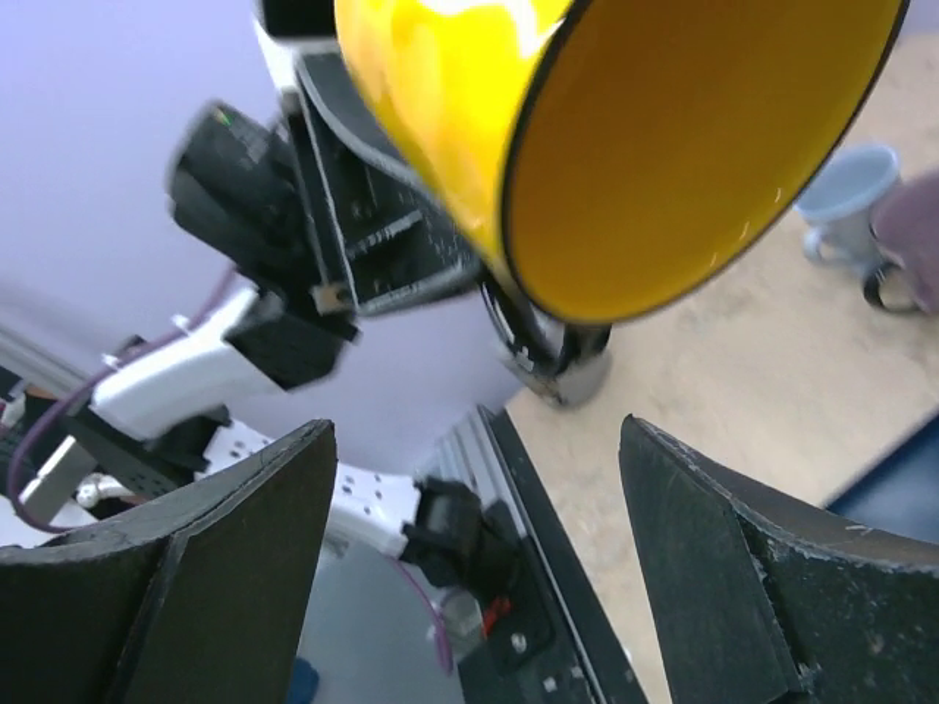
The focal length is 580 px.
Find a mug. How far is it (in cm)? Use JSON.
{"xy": [837, 204], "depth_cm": 52.3}
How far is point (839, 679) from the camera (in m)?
0.062
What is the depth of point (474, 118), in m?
0.082
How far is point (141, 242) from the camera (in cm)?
66.3
